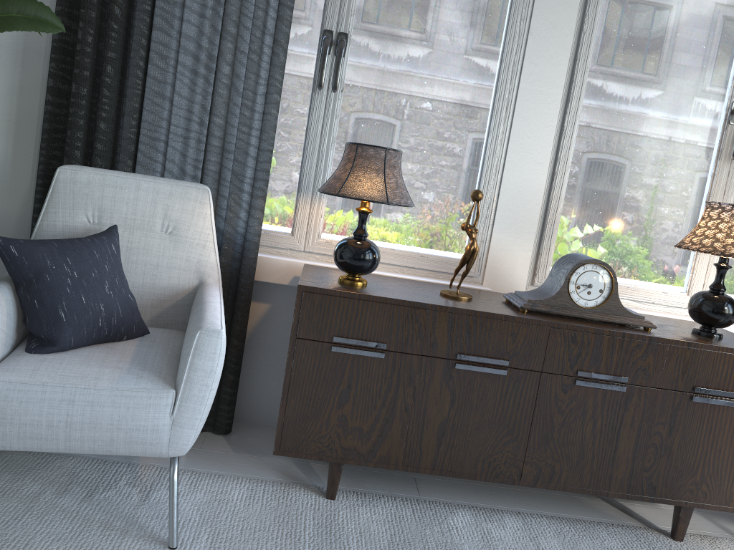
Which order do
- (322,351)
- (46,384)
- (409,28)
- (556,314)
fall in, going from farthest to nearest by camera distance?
(409,28) > (556,314) > (322,351) > (46,384)

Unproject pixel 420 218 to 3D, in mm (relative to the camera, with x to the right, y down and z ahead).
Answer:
(185, -109, 2205)

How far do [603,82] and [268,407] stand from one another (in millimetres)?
1619

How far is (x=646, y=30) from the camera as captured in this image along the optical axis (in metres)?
2.16

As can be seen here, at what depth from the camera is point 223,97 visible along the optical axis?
1935 millimetres

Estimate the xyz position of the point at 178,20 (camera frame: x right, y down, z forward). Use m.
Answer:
(-0.58, -0.71, 1.96)

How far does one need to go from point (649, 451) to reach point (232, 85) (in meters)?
1.64

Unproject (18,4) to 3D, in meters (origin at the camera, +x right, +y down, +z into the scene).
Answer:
(-0.84, -0.59, 1.52)

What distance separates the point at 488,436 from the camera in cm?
177

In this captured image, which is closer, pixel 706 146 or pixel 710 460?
pixel 710 460

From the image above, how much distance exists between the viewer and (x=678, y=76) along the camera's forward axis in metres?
2.19

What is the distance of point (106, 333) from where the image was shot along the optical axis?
1595 mm

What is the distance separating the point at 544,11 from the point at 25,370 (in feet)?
6.09

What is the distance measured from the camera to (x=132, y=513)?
5.20ft

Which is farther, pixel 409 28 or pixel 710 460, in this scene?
pixel 409 28

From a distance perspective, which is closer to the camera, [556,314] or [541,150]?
[556,314]

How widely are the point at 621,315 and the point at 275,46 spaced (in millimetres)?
1309

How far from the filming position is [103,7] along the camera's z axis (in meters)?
1.93

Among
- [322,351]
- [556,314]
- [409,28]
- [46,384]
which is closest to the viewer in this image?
[46,384]

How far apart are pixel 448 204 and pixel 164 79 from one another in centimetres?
101

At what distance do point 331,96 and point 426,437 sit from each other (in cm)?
113

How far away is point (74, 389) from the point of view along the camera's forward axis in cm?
139

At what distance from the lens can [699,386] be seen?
5.86 ft
